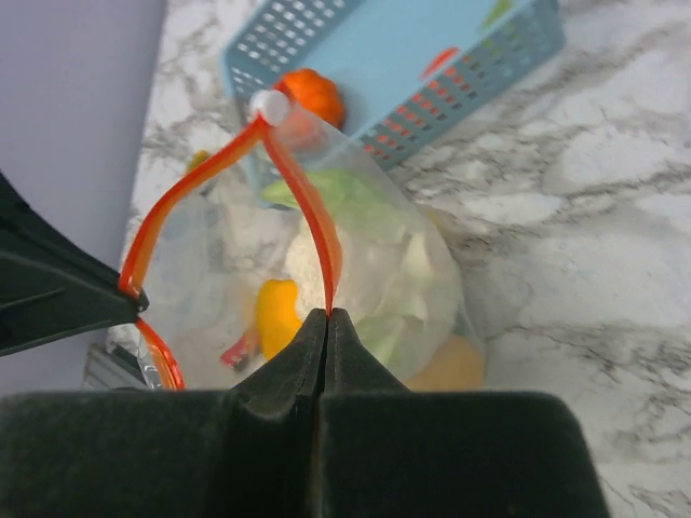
- depth of point (39, 50): 652 mm
- camera depth of point (633, 469): 273 mm
- 3D distance between point (205, 95) and point (39, 50): 280 mm
- point (97, 73) z-depth: 716 mm
- point (633, 469) ↔ point (97, 73) distance: 885 mm
- depth of point (317, 37): 475 mm
- depth of point (390, 246): 214 mm
- depth of point (205, 95): 630 mm
